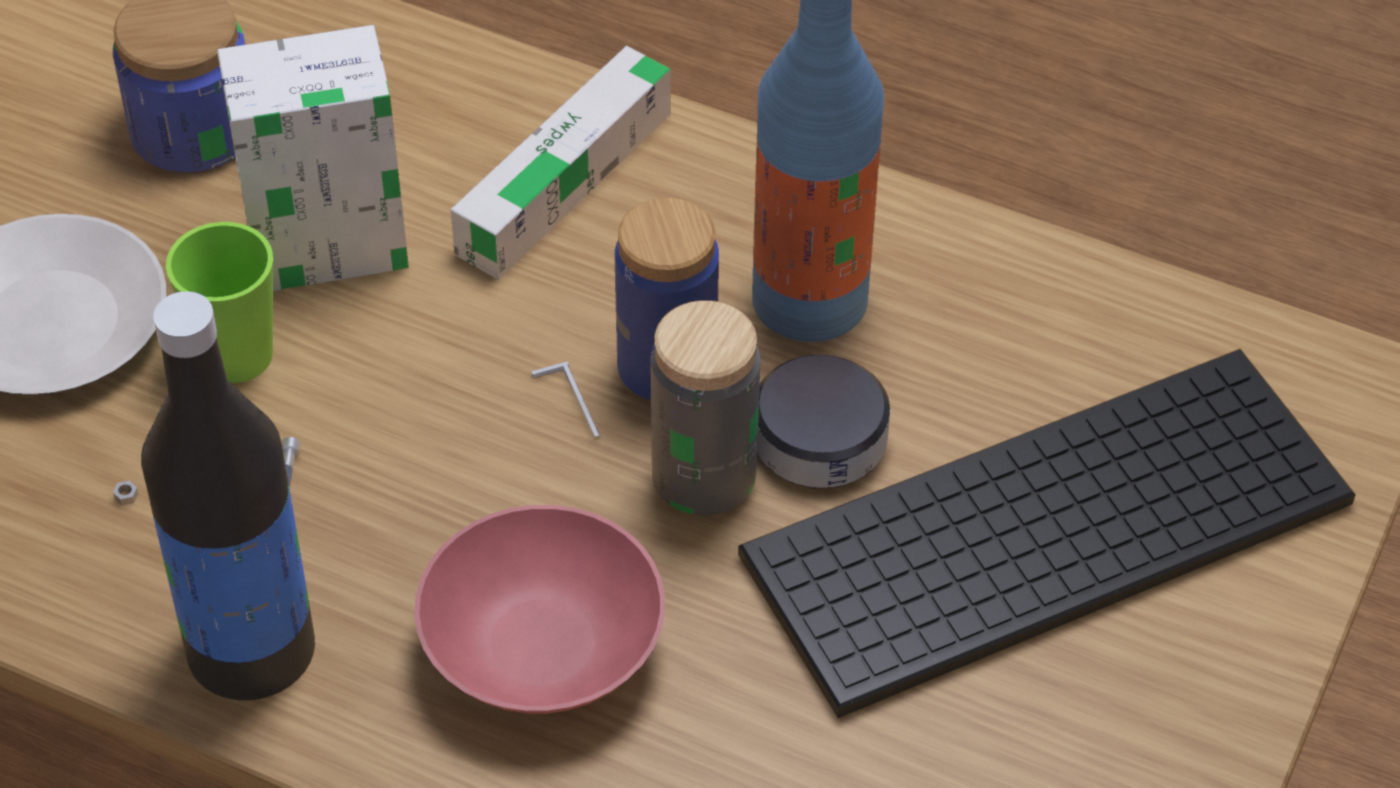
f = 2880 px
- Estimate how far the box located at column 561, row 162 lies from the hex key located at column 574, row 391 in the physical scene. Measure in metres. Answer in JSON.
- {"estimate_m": 0.17}
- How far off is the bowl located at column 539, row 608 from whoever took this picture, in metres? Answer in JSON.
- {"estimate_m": 1.71}
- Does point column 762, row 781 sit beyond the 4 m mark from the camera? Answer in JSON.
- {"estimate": false}
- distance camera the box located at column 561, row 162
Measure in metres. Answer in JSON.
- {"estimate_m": 1.89}
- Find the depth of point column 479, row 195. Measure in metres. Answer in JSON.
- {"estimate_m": 1.87}
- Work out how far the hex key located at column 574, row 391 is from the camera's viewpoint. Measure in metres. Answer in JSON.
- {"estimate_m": 1.82}
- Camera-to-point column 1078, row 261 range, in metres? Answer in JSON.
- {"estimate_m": 1.90}
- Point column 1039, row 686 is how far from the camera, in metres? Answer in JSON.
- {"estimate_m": 1.69}
